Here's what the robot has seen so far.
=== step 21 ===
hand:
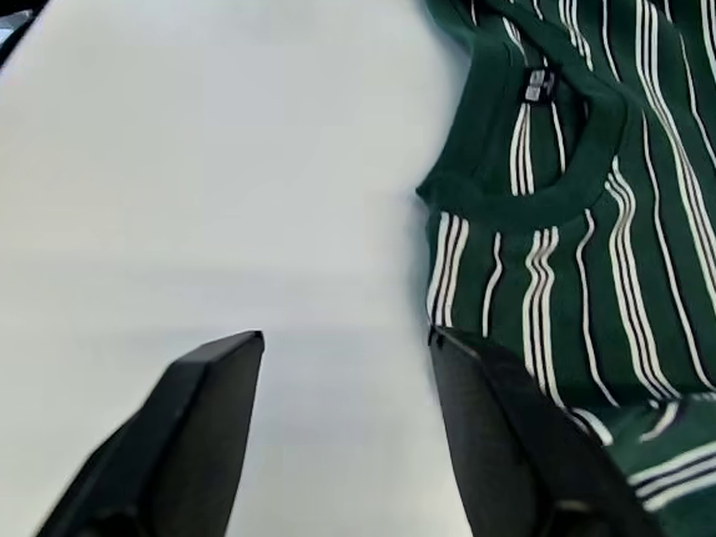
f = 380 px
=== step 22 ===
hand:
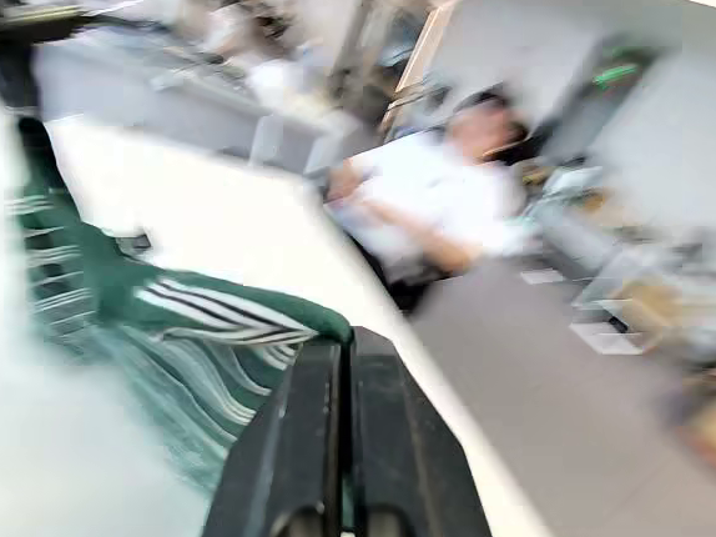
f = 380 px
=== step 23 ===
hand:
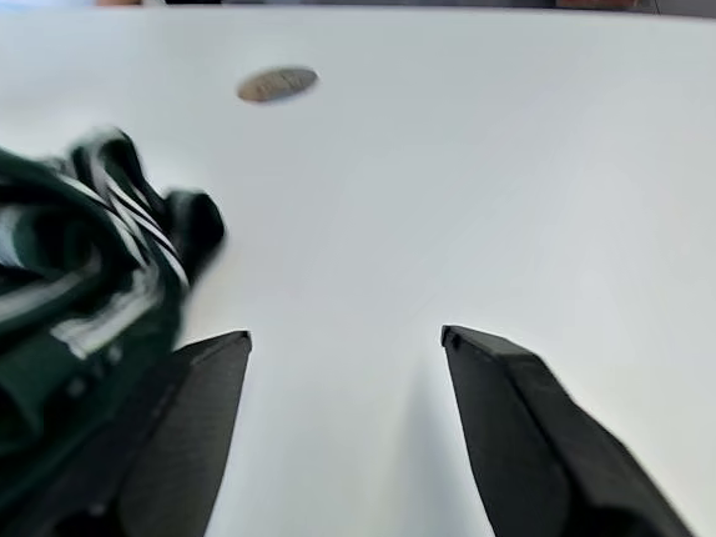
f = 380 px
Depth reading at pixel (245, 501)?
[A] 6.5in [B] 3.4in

B

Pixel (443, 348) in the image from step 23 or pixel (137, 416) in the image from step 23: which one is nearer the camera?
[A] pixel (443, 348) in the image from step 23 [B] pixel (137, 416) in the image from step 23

B

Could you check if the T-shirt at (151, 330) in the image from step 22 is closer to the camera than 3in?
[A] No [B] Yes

A

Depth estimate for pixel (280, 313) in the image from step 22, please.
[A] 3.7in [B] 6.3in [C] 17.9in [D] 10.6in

A

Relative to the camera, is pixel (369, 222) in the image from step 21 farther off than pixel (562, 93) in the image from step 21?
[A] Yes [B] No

B

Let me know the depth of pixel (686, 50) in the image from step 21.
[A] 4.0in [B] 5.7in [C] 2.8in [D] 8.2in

D

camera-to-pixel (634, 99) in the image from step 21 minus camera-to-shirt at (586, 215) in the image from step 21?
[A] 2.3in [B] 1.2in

B

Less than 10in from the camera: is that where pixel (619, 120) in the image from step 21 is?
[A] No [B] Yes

B

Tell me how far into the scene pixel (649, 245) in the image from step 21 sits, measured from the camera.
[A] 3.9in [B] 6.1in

B

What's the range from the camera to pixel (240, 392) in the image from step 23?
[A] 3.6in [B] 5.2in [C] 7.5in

A

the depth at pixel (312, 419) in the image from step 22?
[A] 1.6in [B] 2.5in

B

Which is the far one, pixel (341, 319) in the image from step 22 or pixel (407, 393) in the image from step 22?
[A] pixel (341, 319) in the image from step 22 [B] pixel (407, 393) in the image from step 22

A

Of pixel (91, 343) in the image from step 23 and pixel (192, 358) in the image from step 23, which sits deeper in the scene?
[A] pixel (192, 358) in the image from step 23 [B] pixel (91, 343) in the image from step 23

B

